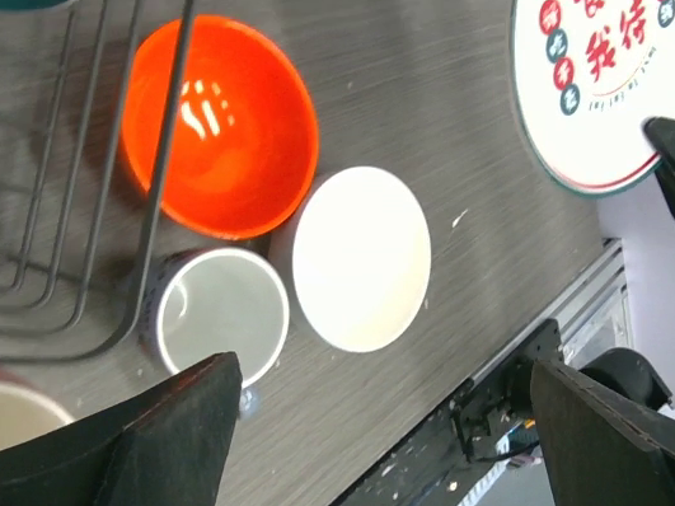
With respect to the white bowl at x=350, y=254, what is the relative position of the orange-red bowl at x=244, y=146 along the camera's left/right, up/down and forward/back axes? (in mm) 57 millimetres to the left, 59 millimetres up, 53 millimetres back.
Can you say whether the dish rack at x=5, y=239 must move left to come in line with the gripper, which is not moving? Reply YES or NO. NO.
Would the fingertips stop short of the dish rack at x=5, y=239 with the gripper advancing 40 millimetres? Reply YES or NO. YES.
